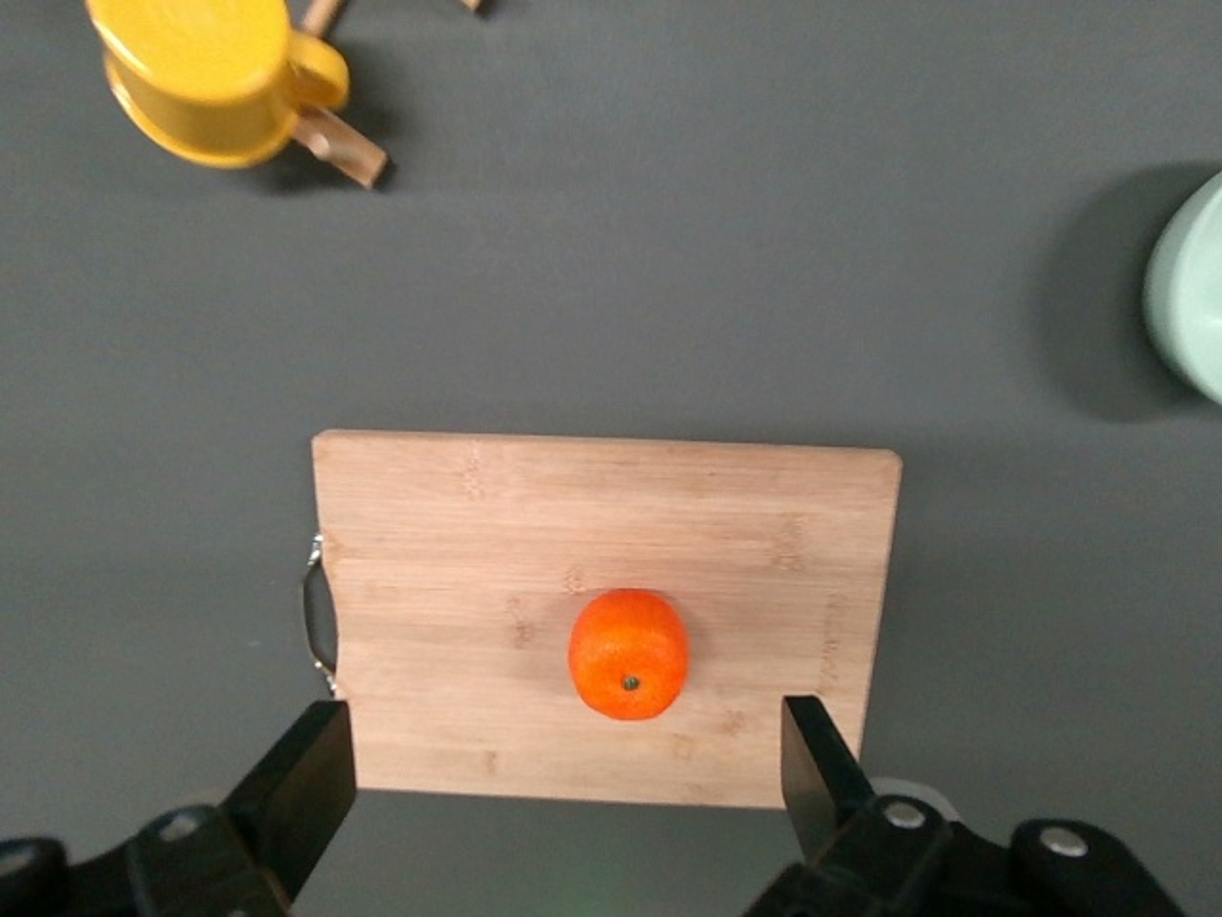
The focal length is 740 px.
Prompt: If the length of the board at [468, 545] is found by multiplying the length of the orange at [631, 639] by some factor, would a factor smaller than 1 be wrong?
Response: yes

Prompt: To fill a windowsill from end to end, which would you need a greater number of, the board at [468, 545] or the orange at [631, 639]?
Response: the orange

